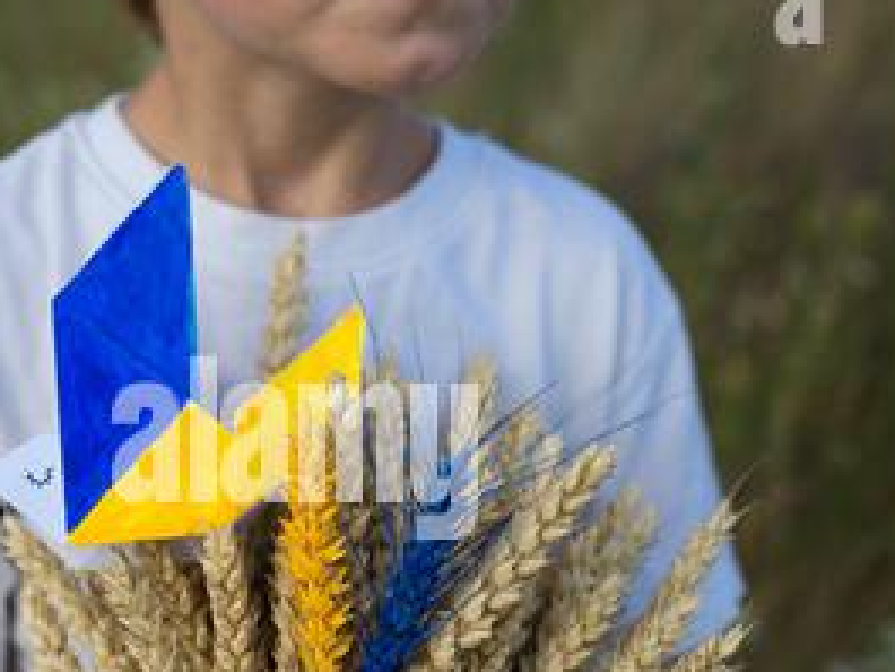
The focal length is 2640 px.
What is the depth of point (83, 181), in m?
0.962
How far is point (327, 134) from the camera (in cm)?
94.8
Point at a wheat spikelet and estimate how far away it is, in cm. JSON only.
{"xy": [483, 666], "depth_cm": 73.5}
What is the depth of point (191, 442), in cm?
72.2
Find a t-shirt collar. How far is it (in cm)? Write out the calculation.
Pixel: (272, 232)
Edge pixels: (100, 168), (462, 218)
Size in the image = sqrt((462 - 100)**2 + (218 - 168)**2) = 365 px
Real size ~ 13.3 cm
Distance = focal length * real size / size in the image = 2640 * 13.3 / 365 = 96.2 cm
